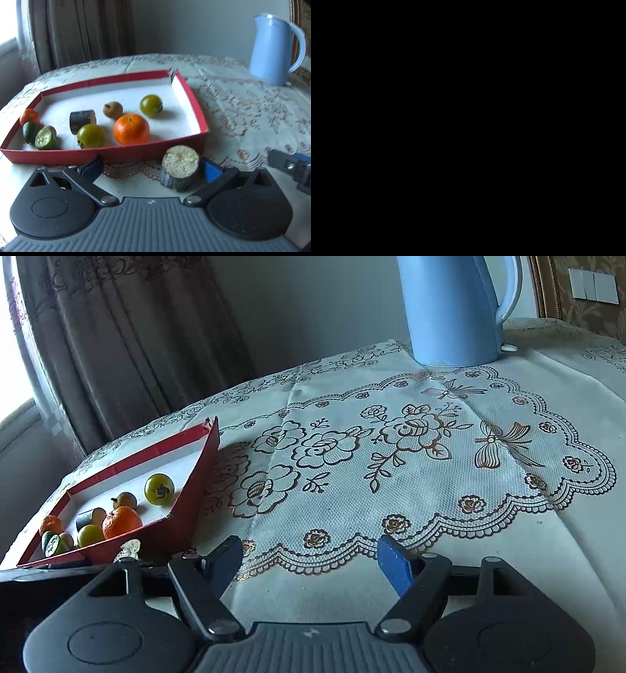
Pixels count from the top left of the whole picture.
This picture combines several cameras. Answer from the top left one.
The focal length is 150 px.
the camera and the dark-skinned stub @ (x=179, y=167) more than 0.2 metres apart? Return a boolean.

false

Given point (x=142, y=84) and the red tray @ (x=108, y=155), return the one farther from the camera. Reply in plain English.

Between point (x=142, y=84) and the red tray @ (x=108, y=155), the more distant from the lens is point (x=142, y=84).

